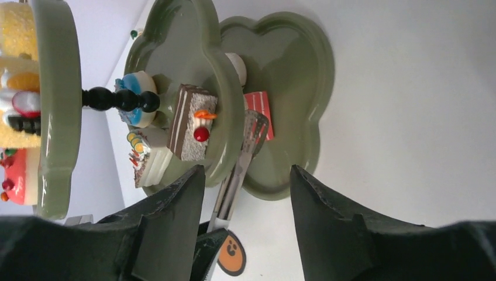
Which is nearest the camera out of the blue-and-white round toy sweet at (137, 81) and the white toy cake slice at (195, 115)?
white toy cake slice
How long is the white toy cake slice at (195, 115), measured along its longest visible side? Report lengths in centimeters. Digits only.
6.7
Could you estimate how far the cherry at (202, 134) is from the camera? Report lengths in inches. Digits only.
8.6
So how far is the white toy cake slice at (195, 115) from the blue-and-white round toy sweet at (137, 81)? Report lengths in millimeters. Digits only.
115
